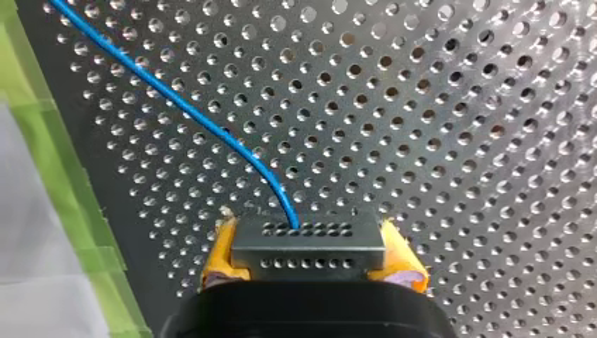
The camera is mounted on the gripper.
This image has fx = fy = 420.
distance from camera to the spot at 380,185? (in metres) 0.308 m
Which one is more in the foreground, the spot at 355,257 or the spot at 530,295? the spot at 355,257
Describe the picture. A gripper with yellow-orange fingers is at a grey block with rows of holes and a blue cable, over a shiny perforated metal surface with green tape along the left side.
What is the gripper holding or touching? It appears to be gripping a grey metal block with small holes in it, between its yellow-orange fingers.
Compare the depth of the grey connector at 307,244 and the spot at 479,144. Which is farther? the spot at 479,144
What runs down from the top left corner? A blue cable
